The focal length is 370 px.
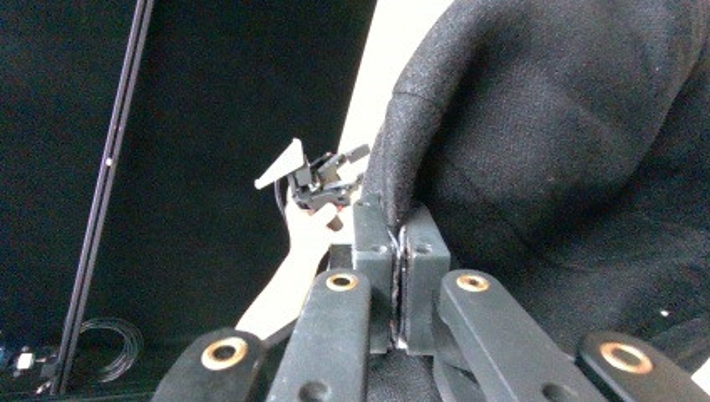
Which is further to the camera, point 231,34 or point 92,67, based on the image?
point 231,34

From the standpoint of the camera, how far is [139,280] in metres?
1.30

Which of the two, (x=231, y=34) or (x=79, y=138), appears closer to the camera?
(x=79, y=138)

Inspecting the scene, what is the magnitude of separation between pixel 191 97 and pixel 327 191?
914mm

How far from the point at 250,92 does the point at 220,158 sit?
0.26 meters

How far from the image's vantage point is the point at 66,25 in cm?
101.3

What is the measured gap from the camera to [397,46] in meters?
0.64

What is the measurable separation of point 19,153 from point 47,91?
0.20m

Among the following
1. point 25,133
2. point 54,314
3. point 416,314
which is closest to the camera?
point 416,314

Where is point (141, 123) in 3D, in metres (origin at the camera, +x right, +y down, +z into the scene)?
(-0.685, -0.249, 1.164)

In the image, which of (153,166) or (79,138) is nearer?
(79,138)

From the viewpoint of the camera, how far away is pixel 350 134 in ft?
2.38

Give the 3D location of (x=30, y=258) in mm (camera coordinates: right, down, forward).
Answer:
(-1010, 182, 1128)

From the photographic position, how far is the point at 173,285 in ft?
4.46

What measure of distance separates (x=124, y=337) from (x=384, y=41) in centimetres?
134.7

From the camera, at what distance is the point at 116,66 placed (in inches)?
42.53

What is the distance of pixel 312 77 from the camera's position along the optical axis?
1.34 m

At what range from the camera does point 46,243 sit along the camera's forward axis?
113.1 centimetres

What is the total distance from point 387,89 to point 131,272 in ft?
3.78

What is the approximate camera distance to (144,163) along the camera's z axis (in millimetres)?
1200

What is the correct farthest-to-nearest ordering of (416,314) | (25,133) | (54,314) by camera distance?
(54,314) → (25,133) → (416,314)

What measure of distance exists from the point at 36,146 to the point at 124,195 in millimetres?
263

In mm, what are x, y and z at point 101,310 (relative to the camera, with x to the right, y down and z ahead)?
(-895, 390, 1277)
